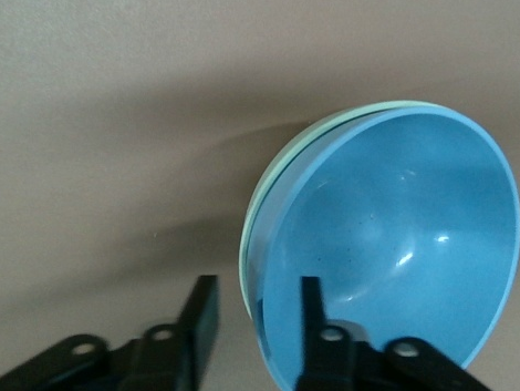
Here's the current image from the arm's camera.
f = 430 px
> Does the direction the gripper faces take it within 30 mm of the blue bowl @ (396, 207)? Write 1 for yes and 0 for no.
0
